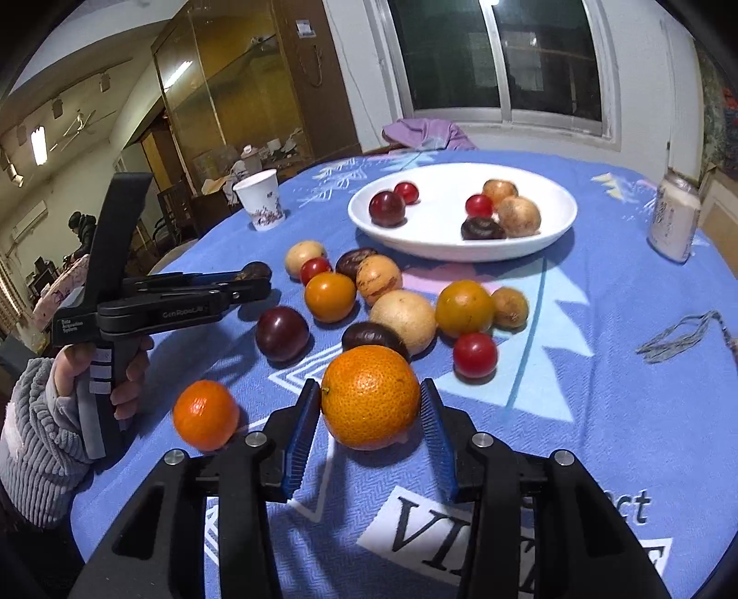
- Does moving the purple cloth at (421, 134) to where the orange at (370, 390) is mean moving it farther from the camera or closer to the camera?
1) closer
2) farther
- 1
- Is the orange at (370, 390) narrower than a width of 2 centimetres?
1) Yes
2) No
- 2
- does moving the wrinkled dark fruit at (478, 227) to the orange at (370, 390) mean bringing it closer to the camera or farther from the camera?
1) farther
2) closer
- 2
- In this photo, which way must the purple cloth at (421, 134) travel vertically to reach the orange at (370, 390): up or down?
1) down
2) up
- 1
